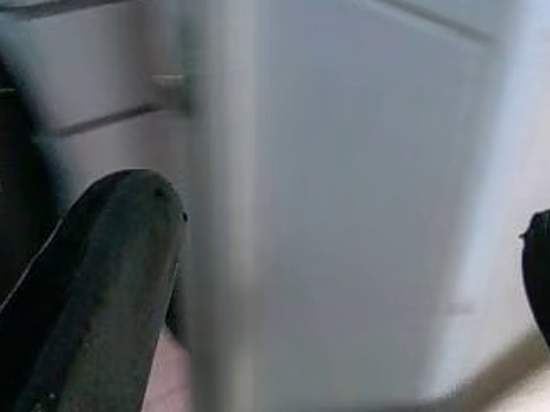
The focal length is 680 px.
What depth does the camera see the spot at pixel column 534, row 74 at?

0.199 meters

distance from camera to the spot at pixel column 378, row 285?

0.294 meters

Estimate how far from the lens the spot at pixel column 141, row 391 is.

0.089 meters

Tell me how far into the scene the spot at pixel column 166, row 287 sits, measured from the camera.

0.100 meters

